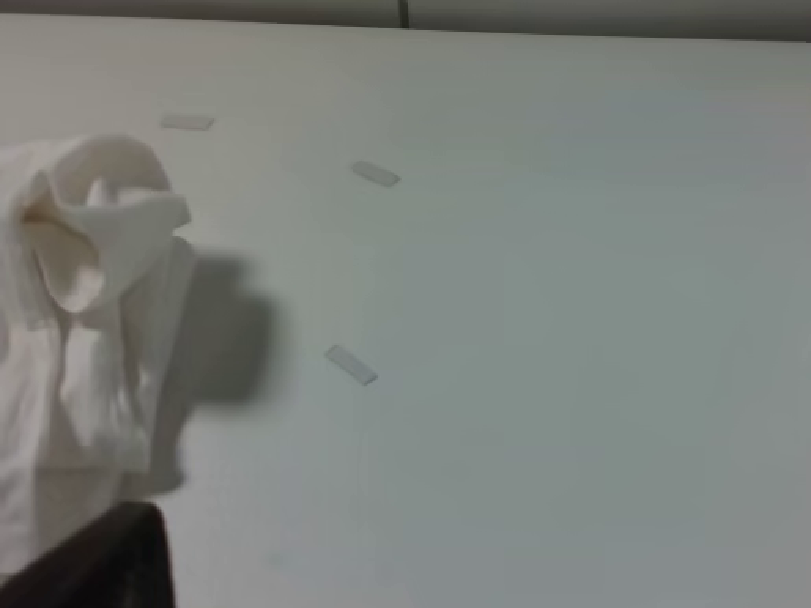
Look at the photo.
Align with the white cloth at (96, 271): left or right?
From what I can see, left.
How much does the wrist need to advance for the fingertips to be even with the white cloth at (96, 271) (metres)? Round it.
Around 0.22 metres to go.
